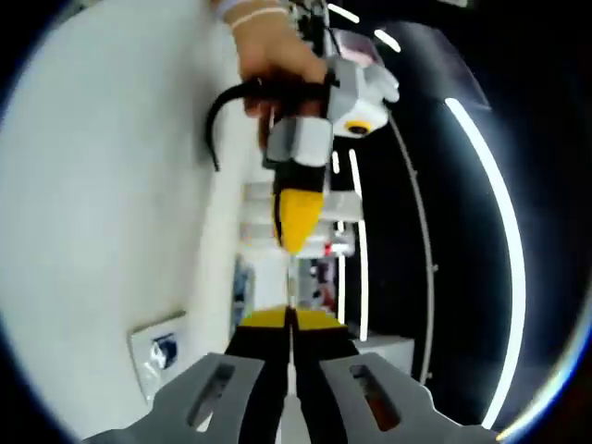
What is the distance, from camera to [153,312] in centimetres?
8.7

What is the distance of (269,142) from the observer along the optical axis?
0.14 meters

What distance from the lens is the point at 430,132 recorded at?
236.2 cm

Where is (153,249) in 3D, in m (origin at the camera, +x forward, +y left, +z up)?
(0.095, 0.084, -0.017)

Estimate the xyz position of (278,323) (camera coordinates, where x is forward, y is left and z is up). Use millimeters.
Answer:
(85, 7, -49)

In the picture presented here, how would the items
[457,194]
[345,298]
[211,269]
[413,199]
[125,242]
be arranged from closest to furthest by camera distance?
[125,242], [211,269], [457,194], [413,199], [345,298]

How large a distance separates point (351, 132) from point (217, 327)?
0.810ft

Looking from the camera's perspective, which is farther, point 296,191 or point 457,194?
point 457,194

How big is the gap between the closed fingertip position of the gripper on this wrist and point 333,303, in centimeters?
489.1

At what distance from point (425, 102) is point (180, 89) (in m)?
3.76

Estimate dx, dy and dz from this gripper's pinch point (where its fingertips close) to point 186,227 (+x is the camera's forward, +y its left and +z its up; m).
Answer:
(0.006, 0.093, 0.051)

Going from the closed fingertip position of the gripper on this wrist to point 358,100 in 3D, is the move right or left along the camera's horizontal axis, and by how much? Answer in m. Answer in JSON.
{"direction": "right", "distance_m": 0.042}

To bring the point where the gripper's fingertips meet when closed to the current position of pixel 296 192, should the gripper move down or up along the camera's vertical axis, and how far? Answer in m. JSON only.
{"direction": "up", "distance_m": 0.076}

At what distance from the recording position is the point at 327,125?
125 millimetres

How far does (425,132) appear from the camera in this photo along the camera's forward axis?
247.7cm

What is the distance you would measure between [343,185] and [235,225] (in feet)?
16.01

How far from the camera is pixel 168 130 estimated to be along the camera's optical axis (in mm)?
102

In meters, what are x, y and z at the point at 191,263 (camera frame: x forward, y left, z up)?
(0.141, 0.081, -0.033)

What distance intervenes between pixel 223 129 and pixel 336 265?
491.4 cm

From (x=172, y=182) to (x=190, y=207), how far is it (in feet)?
0.10

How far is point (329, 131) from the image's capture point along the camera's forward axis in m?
0.13

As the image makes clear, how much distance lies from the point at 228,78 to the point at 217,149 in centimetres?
9.9

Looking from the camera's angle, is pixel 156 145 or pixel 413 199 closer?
pixel 156 145

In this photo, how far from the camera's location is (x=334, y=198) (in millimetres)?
335

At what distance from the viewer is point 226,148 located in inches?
7.99

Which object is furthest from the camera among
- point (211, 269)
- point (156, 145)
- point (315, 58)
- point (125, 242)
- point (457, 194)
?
point (457, 194)

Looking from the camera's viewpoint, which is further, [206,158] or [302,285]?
[302,285]
